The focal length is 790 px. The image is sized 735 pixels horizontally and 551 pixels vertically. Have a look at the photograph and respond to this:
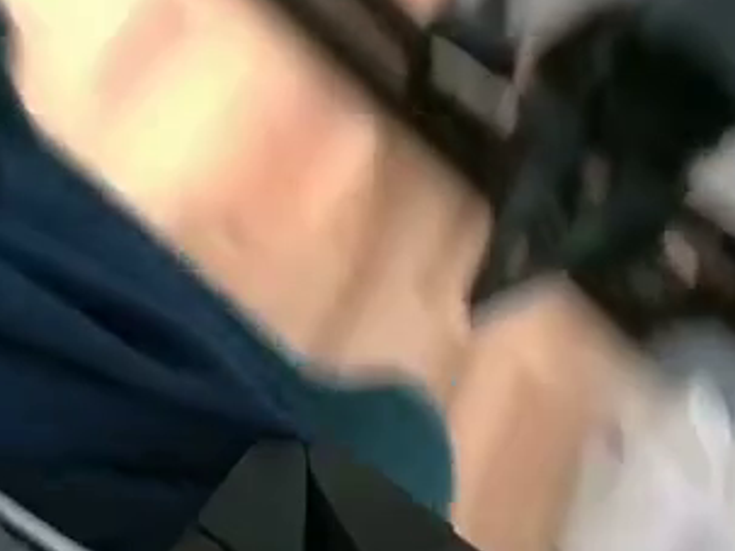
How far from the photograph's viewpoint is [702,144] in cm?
36.2

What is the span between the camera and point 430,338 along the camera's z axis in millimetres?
492

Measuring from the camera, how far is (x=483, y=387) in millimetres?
501

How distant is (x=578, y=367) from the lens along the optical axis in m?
0.555

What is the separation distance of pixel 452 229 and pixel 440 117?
0.074 m

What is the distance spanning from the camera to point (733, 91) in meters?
0.348

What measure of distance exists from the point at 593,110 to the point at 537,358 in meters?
0.221

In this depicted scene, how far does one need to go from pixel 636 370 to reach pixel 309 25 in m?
0.319

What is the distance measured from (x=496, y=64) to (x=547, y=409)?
0.219 metres

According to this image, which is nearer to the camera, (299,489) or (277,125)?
(299,489)

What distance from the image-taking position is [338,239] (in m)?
0.480

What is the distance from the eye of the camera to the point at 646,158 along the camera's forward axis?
1.191ft

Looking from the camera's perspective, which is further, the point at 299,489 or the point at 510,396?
the point at 510,396

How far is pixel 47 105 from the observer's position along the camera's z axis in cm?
40.8

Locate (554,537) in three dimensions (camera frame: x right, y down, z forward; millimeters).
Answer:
(108, 156, 483)

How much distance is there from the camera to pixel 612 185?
362mm

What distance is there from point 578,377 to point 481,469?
11.3 cm

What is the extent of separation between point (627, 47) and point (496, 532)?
0.876 ft

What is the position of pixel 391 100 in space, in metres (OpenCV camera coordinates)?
(0.013, -0.117, 0.550)

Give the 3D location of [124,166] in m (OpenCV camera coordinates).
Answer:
(-0.133, -0.060, 0.419)
